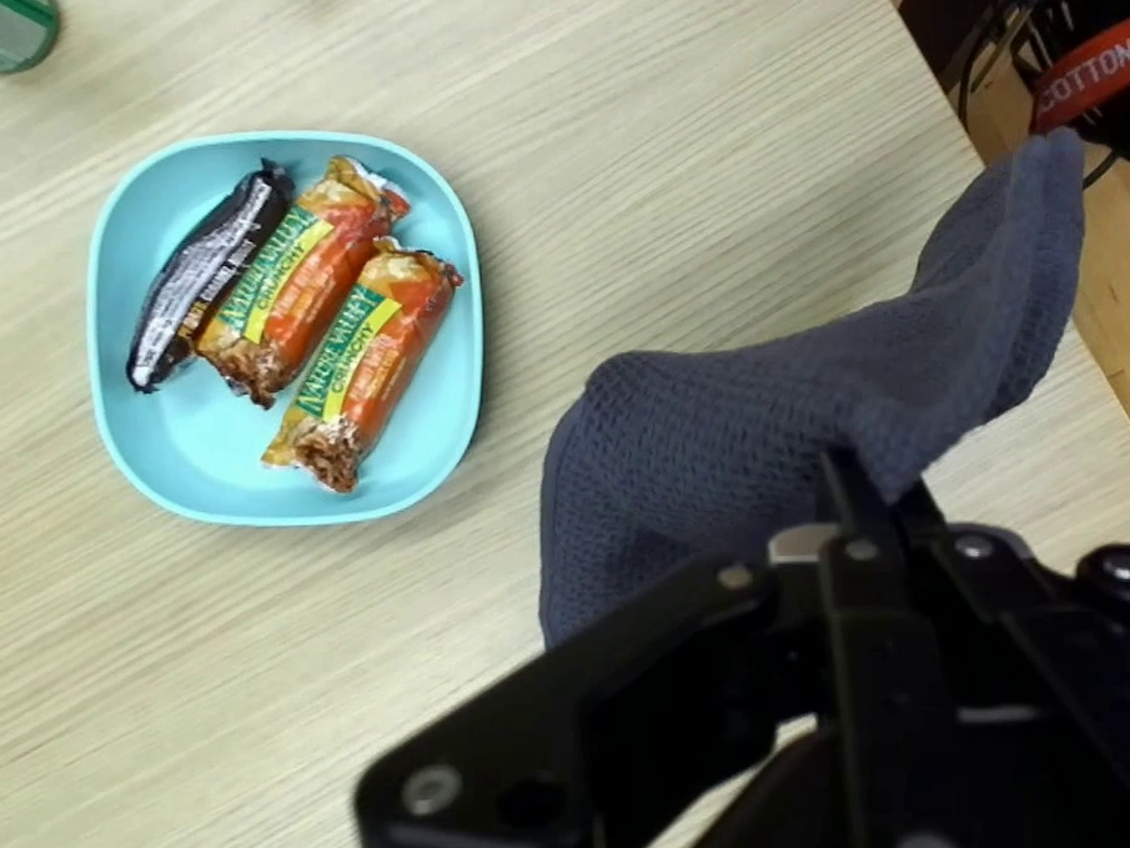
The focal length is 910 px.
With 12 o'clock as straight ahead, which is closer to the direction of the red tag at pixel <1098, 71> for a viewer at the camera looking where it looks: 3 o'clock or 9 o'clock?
3 o'clock
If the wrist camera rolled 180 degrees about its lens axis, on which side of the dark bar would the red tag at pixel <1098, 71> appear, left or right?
left
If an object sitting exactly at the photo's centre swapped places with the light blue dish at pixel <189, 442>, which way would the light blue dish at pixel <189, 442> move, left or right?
right
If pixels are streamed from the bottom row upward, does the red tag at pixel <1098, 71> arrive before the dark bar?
no
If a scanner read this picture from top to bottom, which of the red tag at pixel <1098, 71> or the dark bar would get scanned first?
the red tag
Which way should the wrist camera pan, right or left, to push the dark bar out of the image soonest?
right
